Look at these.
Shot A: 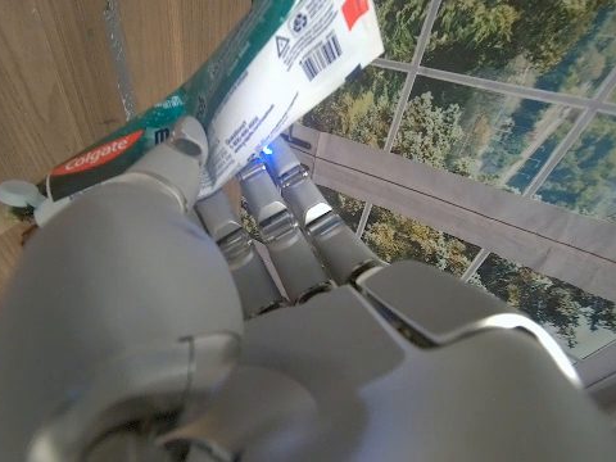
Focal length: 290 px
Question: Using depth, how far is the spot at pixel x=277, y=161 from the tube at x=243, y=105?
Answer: ~4.0 cm

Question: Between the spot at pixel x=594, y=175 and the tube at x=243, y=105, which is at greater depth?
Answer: the spot at pixel x=594, y=175

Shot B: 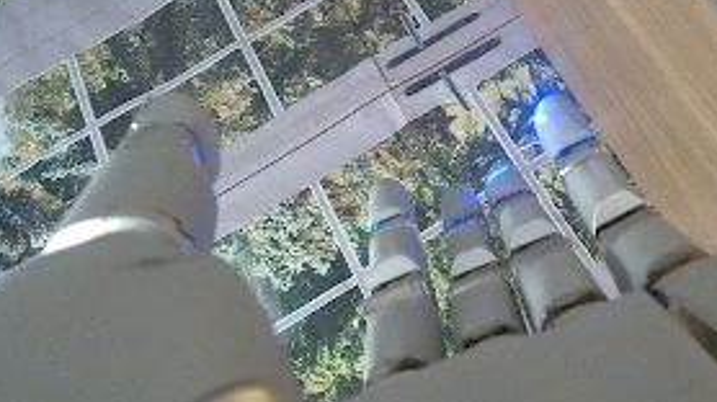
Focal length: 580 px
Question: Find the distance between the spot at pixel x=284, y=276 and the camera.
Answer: ~60.7 cm

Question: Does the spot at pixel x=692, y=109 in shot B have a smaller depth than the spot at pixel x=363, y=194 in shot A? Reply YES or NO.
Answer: YES

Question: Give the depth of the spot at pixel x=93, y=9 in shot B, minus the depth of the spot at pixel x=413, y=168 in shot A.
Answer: 33.7 cm

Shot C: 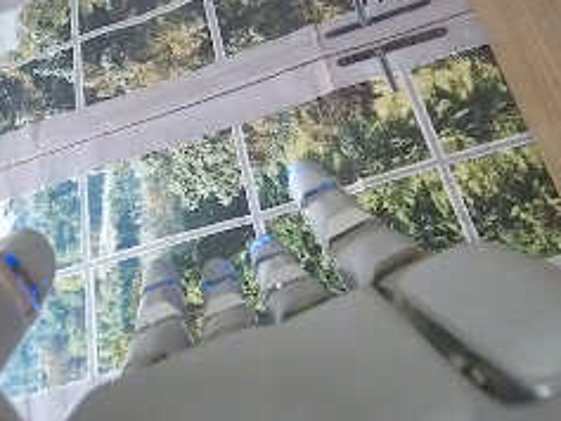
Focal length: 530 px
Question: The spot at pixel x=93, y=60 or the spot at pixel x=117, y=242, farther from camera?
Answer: the spot at pixel x=93, y=60

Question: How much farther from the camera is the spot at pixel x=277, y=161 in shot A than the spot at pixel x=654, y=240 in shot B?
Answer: 4.5 cm

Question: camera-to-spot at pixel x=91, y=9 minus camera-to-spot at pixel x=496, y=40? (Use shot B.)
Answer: ~19.1 cm

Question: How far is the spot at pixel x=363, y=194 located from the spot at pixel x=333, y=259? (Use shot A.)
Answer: ~46.8 cm

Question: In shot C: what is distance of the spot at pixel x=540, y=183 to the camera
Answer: ~55.4 cm

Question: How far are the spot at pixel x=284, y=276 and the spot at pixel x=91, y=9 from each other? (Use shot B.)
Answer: ~47.1 cm

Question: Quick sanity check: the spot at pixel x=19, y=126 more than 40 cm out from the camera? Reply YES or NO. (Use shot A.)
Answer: NO

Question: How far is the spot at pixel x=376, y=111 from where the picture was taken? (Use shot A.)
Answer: ~48.4 cm

